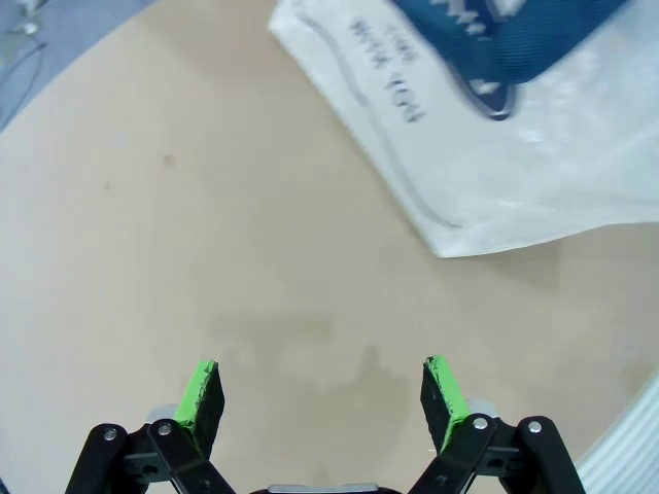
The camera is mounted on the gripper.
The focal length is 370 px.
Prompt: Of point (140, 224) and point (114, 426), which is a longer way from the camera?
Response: Point (140, 224)

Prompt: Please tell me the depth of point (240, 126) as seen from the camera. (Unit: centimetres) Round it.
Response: 28 centimeters

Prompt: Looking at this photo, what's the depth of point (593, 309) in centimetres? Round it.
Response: 25 centimeters

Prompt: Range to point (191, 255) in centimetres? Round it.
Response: 27 centimeters

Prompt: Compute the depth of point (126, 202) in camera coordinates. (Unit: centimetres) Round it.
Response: 27 centimeters

